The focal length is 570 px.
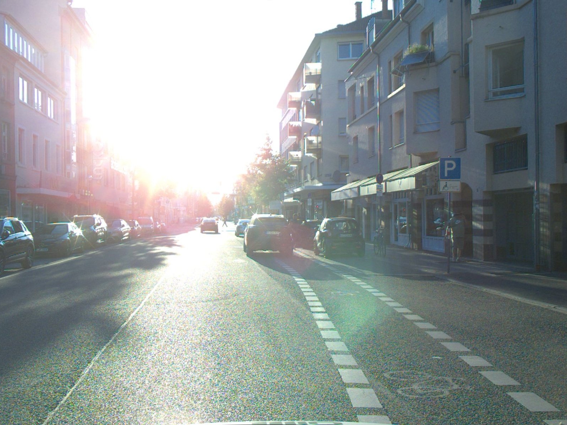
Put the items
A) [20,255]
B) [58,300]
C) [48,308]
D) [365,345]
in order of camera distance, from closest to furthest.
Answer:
[365,345] < [48,308] < [58,300] < [20,255]

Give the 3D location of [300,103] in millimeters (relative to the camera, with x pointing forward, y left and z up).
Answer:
(61203, -1802, 11146)

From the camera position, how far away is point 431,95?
24.1 meters

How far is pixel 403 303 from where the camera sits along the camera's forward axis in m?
10.6

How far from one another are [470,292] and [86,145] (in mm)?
41204

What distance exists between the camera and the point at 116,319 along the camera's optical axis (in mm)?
8642

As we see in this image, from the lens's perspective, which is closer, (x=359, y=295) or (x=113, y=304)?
(x=113, y=304)

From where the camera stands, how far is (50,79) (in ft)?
132

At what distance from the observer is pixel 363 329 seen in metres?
8.11

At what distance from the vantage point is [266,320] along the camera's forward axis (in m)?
8.76

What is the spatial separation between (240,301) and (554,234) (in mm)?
9579

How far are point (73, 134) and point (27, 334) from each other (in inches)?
1436

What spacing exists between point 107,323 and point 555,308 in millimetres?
7609

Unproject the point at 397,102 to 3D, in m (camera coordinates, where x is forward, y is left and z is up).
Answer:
(28.83, -5.68, 5.27)

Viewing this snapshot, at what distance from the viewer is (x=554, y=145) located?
51.2 feet

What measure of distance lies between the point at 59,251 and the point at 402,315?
1932 centimetres

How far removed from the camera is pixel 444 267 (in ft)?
58.5

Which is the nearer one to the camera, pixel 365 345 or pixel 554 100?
pixel 365 345

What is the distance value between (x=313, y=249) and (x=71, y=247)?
1152 centimetres

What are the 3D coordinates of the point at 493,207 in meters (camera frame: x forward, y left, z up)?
(19.94, -7.23, 0.16)

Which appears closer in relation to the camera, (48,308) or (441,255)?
(48,308)

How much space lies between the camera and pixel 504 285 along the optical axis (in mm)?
13410

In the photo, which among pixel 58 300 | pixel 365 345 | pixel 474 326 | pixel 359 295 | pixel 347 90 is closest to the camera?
pixel 365 345
